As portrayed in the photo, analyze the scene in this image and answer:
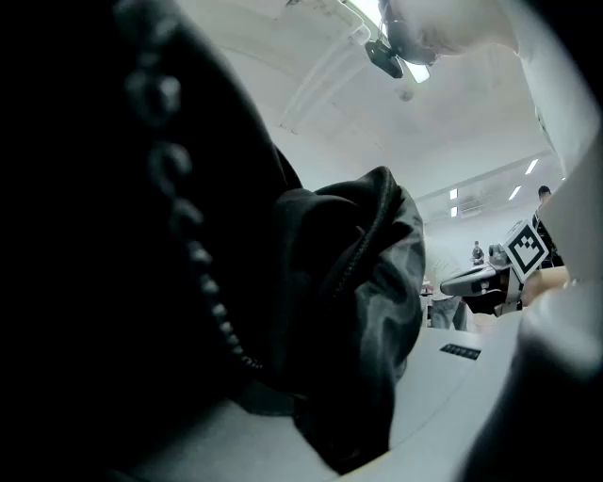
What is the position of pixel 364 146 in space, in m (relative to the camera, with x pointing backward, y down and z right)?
(-1.915, -1.495, 0.981)

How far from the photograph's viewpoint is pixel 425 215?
325.3 centimetres

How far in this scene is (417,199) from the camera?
248.1 centimetres

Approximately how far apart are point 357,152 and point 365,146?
0.544 feet

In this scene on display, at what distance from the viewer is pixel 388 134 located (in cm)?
163.4

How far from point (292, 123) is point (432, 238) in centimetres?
506.3

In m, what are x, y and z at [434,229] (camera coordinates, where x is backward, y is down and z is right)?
(-3.711, -0.368, 4.399)

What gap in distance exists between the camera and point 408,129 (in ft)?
4.767

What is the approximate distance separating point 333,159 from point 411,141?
53.20 inches

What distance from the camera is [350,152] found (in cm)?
202.6

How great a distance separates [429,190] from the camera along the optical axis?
247.7 centimetres

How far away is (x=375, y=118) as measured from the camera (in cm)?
143.5

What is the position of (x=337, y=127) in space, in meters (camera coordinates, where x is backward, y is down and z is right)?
(-1.619, -1.548, 0.486)

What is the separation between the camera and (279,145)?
50.17 inches

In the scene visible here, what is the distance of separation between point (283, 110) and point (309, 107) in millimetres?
282

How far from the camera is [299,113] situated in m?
1.238
